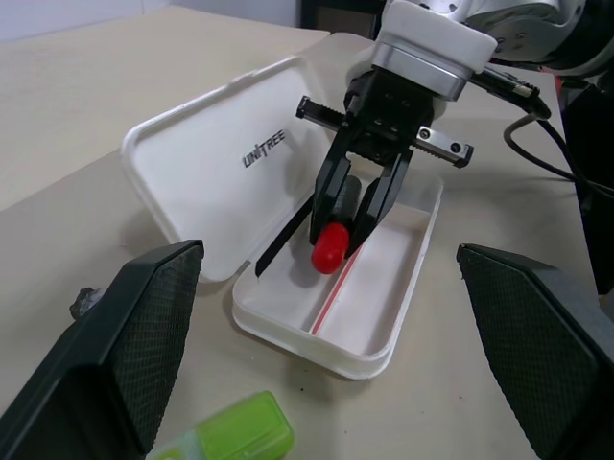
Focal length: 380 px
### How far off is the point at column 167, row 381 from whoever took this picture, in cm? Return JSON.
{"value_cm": 7.6}

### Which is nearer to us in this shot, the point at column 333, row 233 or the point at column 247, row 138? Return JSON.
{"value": "point at column 333, row 233"}

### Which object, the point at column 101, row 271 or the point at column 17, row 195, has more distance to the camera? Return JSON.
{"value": "point at column 17, row 195"}

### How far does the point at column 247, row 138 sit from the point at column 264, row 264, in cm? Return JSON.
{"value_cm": 8.2}

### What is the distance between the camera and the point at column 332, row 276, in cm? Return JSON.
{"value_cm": 23.3}

